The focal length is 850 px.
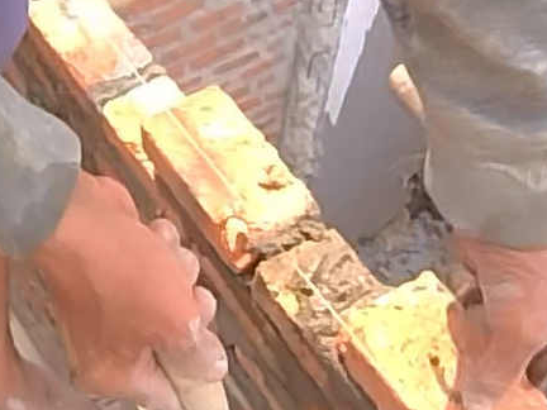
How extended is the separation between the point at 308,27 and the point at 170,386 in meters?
2.318

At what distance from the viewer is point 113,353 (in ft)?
1.301

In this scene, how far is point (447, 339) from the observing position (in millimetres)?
571

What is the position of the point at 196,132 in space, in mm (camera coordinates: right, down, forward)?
(-67, -63, 738)

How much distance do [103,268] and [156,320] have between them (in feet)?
0.112

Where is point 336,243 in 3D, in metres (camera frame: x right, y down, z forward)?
(0.048, 0.031, 0.681)

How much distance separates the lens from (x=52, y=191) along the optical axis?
36.0 centimetres

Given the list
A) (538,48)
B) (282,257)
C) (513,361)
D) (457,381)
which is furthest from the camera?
(282,257)

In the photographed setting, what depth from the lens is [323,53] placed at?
9.170 feet

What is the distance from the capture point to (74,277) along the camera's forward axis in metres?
0.375

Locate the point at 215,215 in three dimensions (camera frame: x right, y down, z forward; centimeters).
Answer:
(-4.7, 0.9, 69.2)

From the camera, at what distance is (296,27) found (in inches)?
105.05

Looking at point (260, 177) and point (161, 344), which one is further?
point (260, 177)

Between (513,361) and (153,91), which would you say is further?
(153,91)

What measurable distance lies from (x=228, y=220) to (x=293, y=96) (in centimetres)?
222.8

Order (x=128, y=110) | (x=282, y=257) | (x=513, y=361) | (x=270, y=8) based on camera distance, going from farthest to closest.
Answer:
(x=270, y=8) > (x=128, y=110) > (x=282, y=257) > (x=513, y=361)

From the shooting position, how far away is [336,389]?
0.624 metres

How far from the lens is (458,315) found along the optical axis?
581 millimetres

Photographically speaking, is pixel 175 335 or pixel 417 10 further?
pixel 417 10

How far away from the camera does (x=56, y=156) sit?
37.4 cm

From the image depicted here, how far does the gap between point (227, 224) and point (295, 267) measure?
0.219ft

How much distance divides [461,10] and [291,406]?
40.9cm

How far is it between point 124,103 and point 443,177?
41.9 cm
